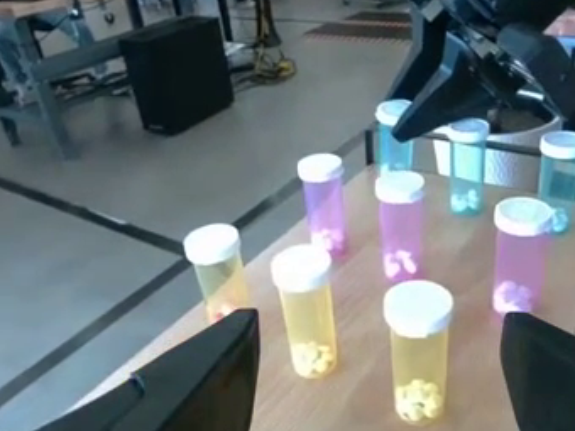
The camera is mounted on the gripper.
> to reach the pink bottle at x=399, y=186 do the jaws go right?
yes
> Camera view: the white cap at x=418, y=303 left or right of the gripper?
right
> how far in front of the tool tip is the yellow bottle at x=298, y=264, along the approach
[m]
around 0.129 m
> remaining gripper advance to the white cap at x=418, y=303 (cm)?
around 9.8 cm
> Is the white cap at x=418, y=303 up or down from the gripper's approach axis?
down
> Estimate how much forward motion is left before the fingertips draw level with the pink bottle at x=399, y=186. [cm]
around 19.6 cm
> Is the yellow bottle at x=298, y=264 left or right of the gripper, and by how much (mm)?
30 mm to the left
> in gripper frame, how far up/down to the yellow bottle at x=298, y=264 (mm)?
37 mm down
